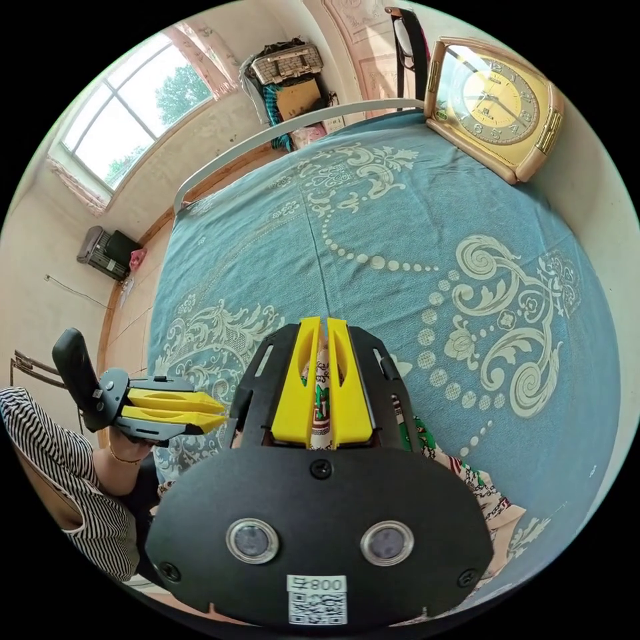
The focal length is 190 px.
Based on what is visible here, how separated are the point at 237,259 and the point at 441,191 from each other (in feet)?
1.442

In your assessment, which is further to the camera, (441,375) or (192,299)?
(192,299)

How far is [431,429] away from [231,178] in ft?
10.553

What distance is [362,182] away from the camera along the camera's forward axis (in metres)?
0.329

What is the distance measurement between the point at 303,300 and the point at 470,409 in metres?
0.275

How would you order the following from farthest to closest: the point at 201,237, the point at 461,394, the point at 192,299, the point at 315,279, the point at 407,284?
the point at 201,237, the point at 192,299, the point at 315,279, the point at 407,284, the point at 461,394

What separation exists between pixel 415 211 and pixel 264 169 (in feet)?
1.638

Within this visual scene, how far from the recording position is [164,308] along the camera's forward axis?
1.279ft

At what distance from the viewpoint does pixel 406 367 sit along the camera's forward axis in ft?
0.698

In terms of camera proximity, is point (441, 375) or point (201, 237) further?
point (201, 237)

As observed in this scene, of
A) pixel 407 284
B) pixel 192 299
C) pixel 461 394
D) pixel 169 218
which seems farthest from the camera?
pixel 169 218

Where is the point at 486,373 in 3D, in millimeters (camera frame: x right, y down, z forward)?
(207, 60, 177)

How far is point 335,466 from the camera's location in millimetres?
45

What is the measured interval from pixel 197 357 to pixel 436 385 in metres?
0.395

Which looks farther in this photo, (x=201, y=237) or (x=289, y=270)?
(x=201, y=237)

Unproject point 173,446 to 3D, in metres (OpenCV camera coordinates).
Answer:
(-0.313, 0.254, 0.264)

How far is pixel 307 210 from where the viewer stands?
0.343 metres

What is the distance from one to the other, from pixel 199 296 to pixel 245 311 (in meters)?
0.149

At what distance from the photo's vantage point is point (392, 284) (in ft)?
0.815

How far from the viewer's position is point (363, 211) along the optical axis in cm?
30.2

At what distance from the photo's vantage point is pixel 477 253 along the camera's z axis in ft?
0.720

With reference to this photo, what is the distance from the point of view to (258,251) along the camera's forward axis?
34.4cm

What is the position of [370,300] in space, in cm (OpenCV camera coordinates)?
(6.5, -3.4, 25.1)
